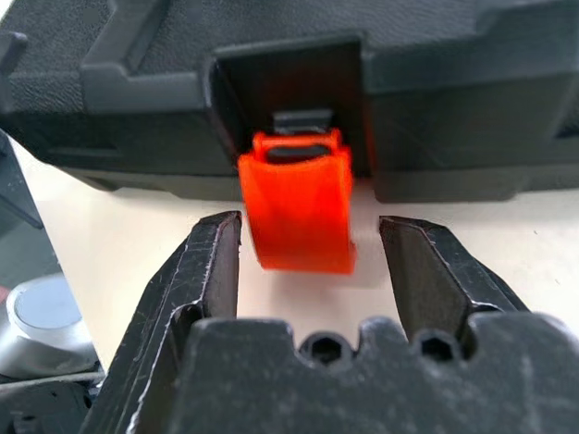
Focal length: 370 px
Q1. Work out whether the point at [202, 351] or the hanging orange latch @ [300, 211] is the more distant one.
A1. hanging orange latch @ [300, 211]

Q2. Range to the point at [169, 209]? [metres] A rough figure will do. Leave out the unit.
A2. 0.16

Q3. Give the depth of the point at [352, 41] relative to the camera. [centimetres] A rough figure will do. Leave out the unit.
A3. 8

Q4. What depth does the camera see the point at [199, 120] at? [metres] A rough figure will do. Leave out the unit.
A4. 0.09

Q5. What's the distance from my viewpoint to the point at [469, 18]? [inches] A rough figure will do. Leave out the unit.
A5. 3

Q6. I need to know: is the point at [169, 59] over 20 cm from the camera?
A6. No.

